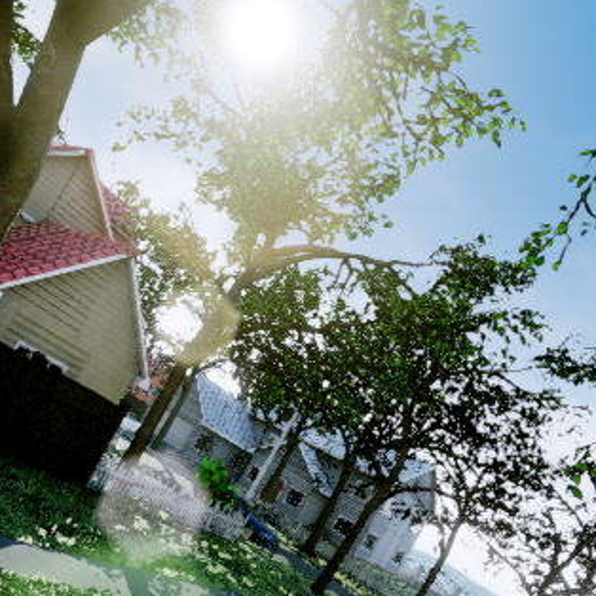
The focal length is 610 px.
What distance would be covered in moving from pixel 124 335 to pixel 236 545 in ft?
26.1

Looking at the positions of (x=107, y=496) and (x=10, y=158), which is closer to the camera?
(x=10, y=158)

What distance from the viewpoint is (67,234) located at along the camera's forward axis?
1972cm

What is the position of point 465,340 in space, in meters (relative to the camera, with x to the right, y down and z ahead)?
(3.72, 1.13, 15.09)

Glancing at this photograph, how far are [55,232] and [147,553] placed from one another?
12030mm

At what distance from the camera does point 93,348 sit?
18423mm

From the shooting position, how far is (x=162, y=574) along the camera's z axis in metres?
11.5

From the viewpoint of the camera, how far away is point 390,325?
14.7 metres

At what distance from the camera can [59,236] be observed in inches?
767

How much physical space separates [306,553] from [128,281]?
19851 mm

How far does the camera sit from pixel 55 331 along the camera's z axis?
17170 millimetres

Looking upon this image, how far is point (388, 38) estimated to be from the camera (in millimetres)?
7386

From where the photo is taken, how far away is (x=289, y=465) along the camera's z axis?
45960 millimetres

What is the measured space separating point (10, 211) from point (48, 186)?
17991 mm

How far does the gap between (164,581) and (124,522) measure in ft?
8.24

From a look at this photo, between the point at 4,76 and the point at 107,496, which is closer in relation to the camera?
the point at 4,76

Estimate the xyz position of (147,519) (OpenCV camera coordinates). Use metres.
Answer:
(-4.02, 5.95, 15.20)

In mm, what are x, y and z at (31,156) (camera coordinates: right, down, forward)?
(-2220, -1159, 4967)

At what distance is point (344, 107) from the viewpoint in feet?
25.4

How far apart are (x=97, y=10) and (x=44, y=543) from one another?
7.85 meters
